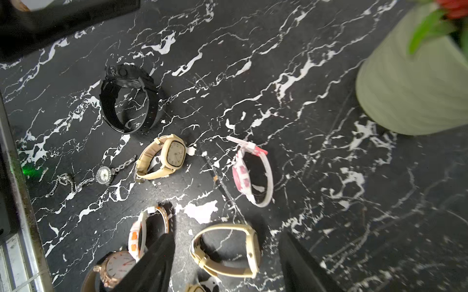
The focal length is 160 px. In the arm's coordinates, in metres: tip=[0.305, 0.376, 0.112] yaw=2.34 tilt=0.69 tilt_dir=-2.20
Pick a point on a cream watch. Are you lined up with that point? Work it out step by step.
Cream watch: at (225, 250)
Where the gripper would land if it went straight down: (245, 213)
Error right in the image ≈ -0.023 m
Error up in the image ≈ -0.039 m
Image right, in the arm's axes = (cos(yaw), sin(yaw)) = (cos(2.34), sin(2.34)) = (-0.696, 0.718)
Image up, in the arm's axes = (-sin(yaw), cos(yaw)) = (-0.718, -0.696)
Move = error right × image right + error up × image up = -0.023 × (-0.696, 0.718) + (-0.039) × (-0.718, -0.696) = (0.044, 0.011) m
New position = tip + move = (0.305, 0.376) + (0.044, 0.011) = (0.349, 0.387) m
Distance to move = √(0.044² + 0.011²) = 0.045 m
Lined up (within 0.02 m)? 0.045 ≥ 0.02, so no
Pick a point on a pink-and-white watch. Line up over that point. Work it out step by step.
Pink-and-white watch: at (253, 171)
Where the gripper would land if it went straight down: (245, 213)
Error right in the image ≈ 0.011 m
Error up in the image ≈ 0.045 m
Image right, in the arm's axes = (cos(yaw), sin(yaw)) = (cos(2.34), sin(2.34)) = (-0.696, 0.718)
Image up, in the arm's axes = (-sin(yaw), cos(yaw)) = (-0.718, -0.696)
Move = error right × image right + error up × image up = 0.011 × (-0.696, 0.718) + 0.045 × (-0.718, -0.696) = (-0.040, -0.023) m
New position = tip + move = (0.305, 0.376) + (-0.040, -0.023) = (0.265, 0.353) m
Distance to move = √((-0.040)² + (-0.023)²) = 0.046 m
Already lined up (within 0.02 m)? 0.046 ≥ 0.02, so no
